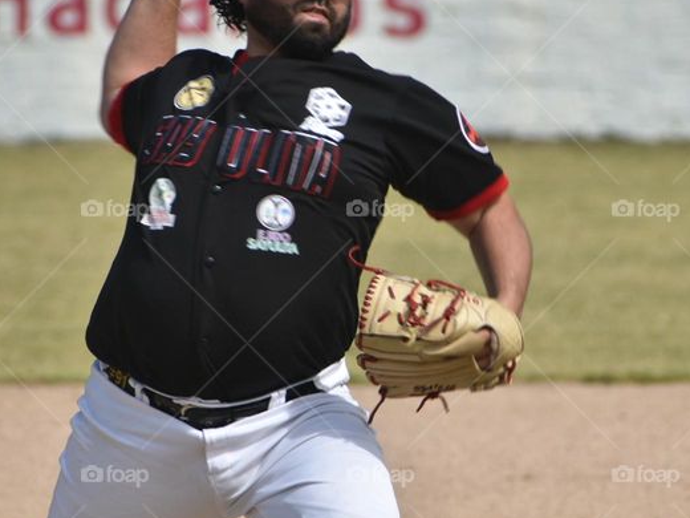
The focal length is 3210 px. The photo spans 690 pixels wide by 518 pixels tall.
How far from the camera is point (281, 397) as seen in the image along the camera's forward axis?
7.01 metres

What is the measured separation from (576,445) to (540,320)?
542 cm

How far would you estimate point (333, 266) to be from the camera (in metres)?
7.11

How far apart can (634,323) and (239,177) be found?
13.0 meters

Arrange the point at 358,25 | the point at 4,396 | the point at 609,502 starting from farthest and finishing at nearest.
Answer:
the point at 358,25, the point at 4,396, the point at 609,502

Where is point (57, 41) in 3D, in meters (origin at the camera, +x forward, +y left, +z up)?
(37.81, 3.38, 2.55)

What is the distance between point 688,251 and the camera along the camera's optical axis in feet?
80.9

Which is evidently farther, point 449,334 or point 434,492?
point 434,492

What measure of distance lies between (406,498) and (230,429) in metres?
5.95

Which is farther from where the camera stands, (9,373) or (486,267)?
(9,373)

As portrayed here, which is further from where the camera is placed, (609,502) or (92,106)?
(92,106)

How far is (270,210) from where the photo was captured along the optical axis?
707 cm

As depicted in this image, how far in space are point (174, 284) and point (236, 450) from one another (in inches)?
15.8

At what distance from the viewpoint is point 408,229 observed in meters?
26.9

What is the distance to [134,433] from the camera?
23.1 ft

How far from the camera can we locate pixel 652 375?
17.0 meters

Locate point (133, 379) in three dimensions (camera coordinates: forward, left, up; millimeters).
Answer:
(7124, 469, -266)

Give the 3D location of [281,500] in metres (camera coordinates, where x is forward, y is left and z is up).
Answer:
(6.82, 0.13, -0.51)

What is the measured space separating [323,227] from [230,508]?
25.6 inches

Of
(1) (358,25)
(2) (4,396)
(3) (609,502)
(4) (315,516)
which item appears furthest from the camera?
(1) (358,25)

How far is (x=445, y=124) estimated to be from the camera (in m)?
7.26

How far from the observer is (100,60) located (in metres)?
37.6

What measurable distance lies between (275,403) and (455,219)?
0.65 m
